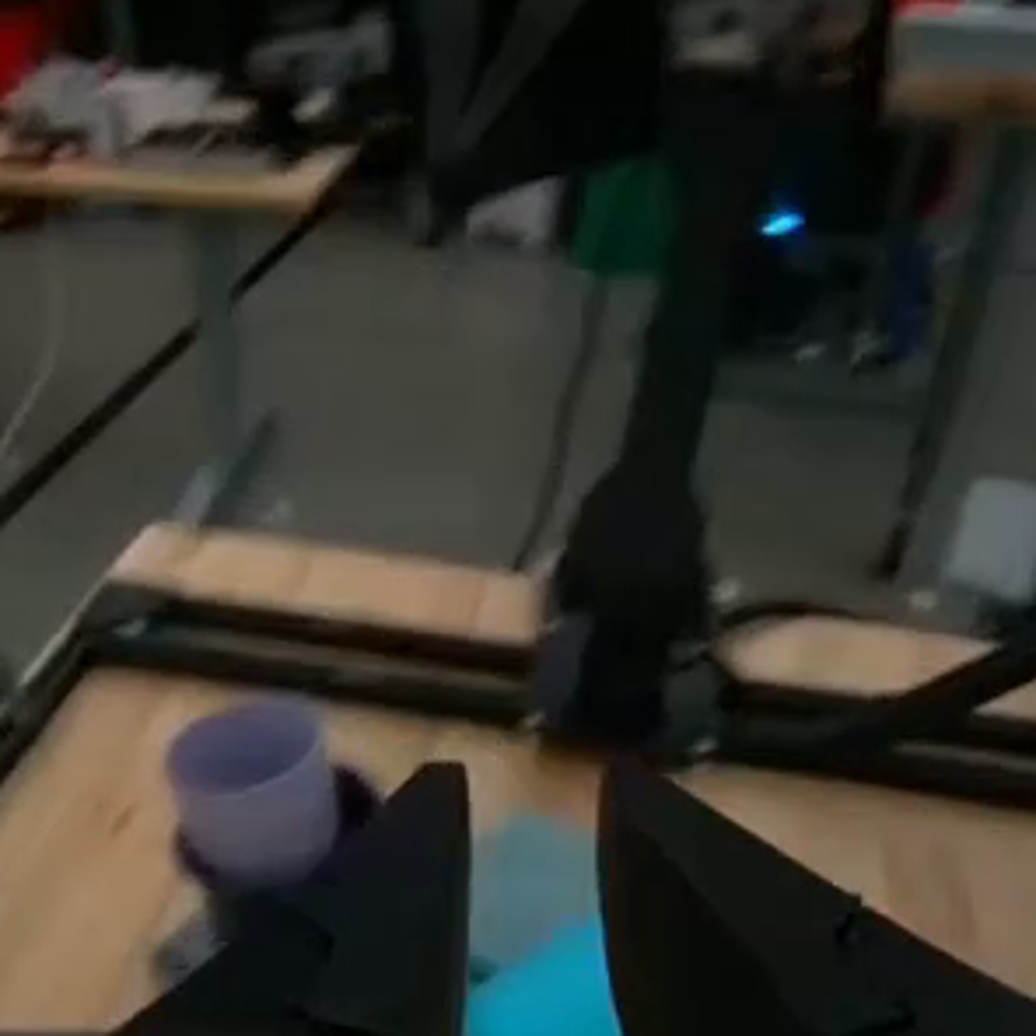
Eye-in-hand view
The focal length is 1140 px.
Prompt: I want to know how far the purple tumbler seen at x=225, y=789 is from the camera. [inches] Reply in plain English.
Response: The camera sees the purple tumbler seen at x=225, y=789 at a depth of 21.4 inches.

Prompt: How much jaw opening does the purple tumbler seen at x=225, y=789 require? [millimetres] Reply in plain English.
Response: A gripper closing on the purple tumbler seen at x=225, y=789 needs an opening of about 71 millimetres.

